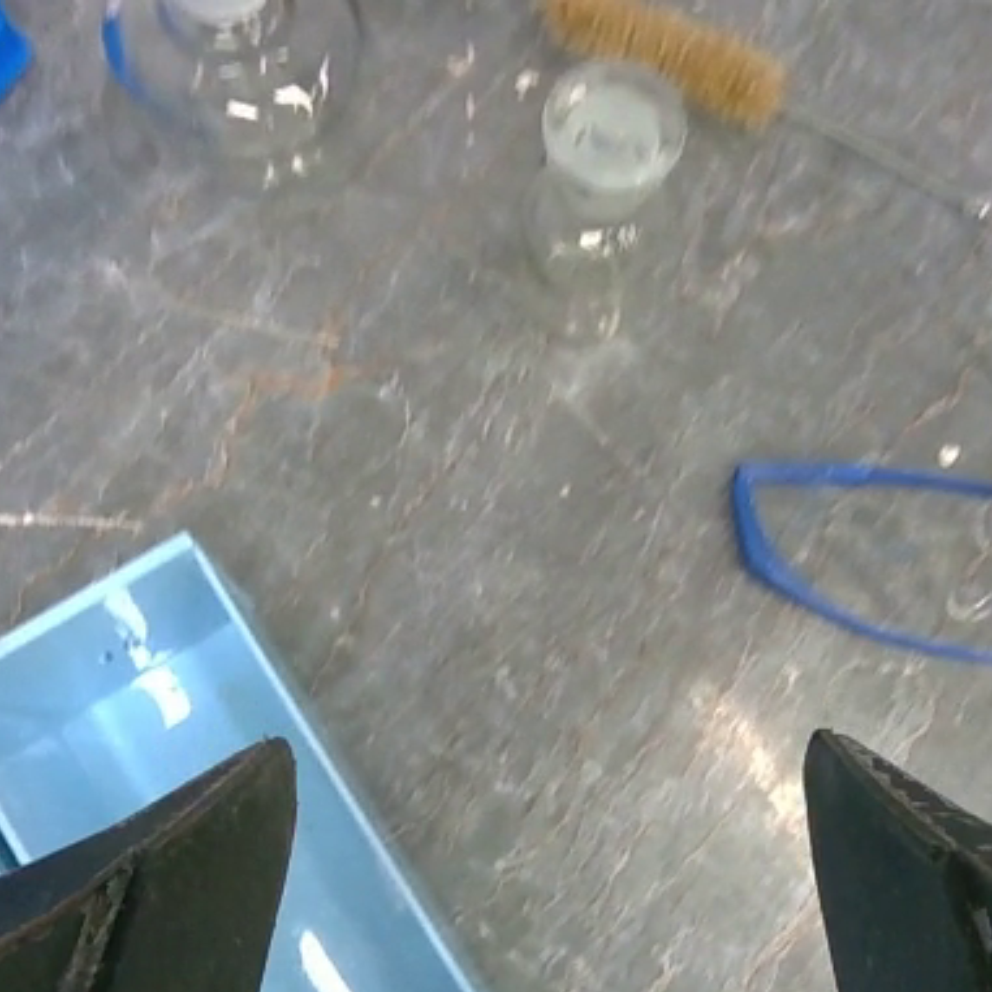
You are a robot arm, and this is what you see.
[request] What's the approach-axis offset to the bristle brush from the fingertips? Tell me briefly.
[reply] 29.6 centimetres or so.
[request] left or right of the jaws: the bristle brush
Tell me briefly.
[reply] Right, I think.
